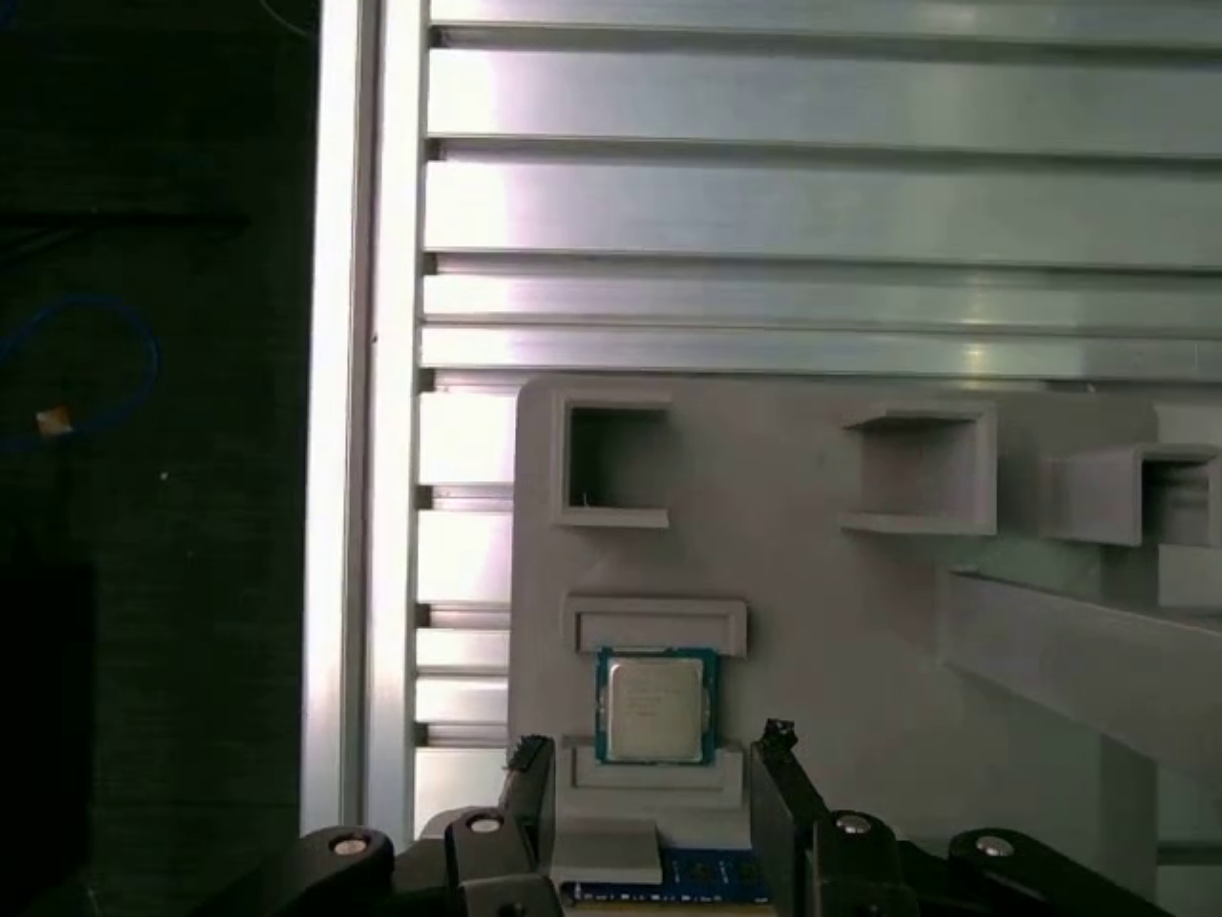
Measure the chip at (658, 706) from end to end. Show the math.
Actual size ~ 3.8 cm
Edges: (596, 706), (716, 706)
Size in the image = 716 - 596 = 120 px
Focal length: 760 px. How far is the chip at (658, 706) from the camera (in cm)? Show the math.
Distance from the camera = focal length * actual size / size in the image = 760 * 3.8 / 120 = 24.1 cm
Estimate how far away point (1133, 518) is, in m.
0.21
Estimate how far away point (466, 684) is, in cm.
25.7
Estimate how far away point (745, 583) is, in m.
0.25
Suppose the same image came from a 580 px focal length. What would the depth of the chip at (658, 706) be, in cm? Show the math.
Distance from the camera = focal length * actual size / size in the image = 580 * 3.8 / 120 = 18.4 cm
